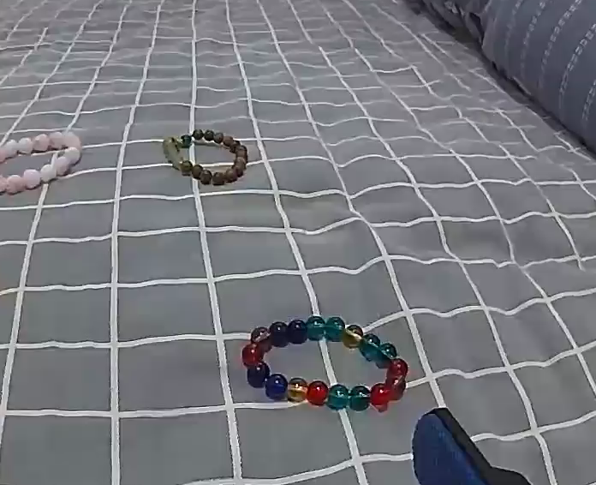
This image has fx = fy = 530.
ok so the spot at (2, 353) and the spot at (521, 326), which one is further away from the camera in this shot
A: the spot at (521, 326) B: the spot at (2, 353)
A
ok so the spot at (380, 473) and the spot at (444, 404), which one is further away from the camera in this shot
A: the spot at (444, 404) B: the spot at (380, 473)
A
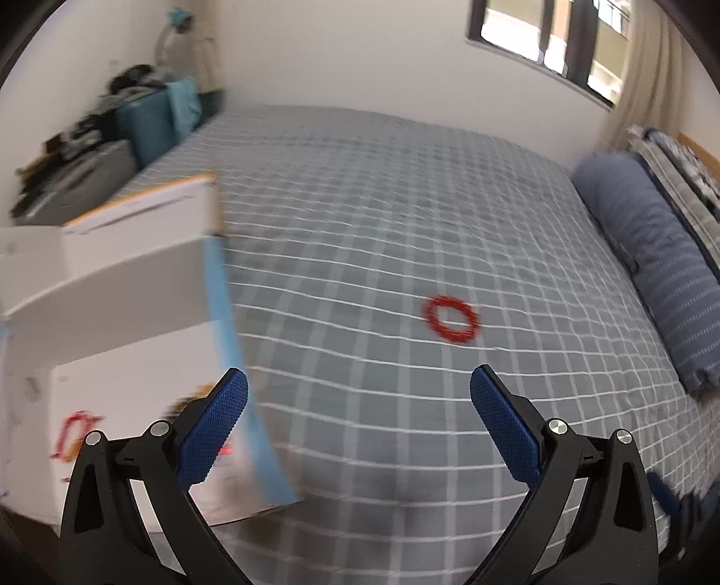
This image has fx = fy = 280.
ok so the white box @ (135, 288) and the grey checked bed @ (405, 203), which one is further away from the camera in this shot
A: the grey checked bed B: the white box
A
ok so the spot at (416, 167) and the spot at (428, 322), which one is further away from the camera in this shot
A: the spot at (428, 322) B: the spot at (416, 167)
B
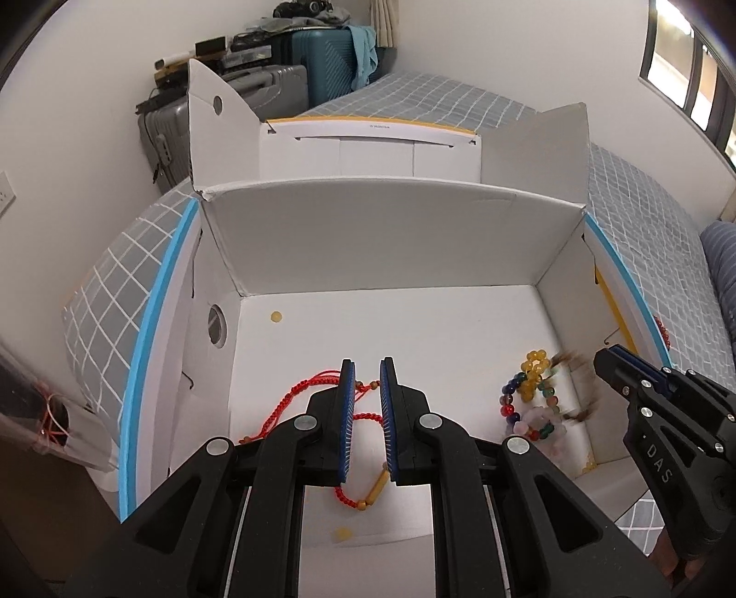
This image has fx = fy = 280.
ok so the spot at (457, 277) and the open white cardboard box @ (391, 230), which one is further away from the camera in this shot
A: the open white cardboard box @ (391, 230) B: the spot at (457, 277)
B
